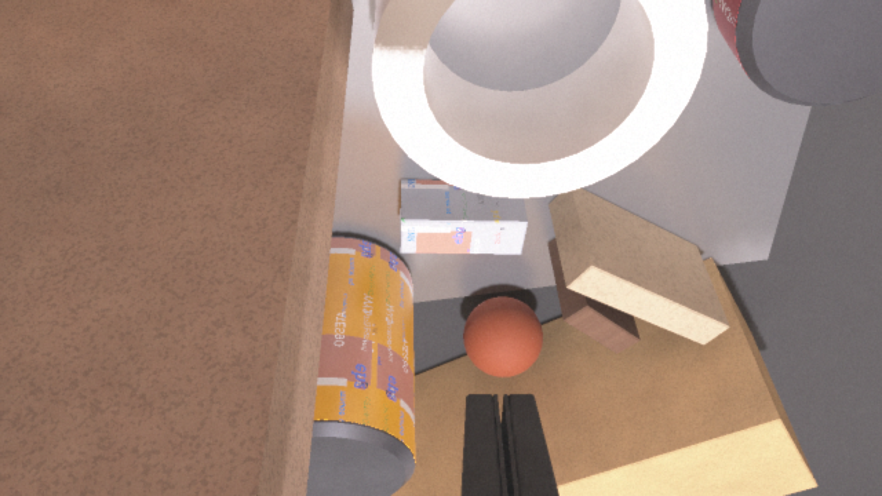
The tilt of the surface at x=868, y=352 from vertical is 90°.
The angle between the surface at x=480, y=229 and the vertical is 88°.
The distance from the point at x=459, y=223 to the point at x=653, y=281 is 0.09 m.
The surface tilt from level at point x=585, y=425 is 90°.
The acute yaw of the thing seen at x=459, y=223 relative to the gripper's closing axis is 3°.
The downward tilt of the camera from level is 44°.
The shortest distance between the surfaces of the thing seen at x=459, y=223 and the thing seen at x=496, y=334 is 0.05 m.
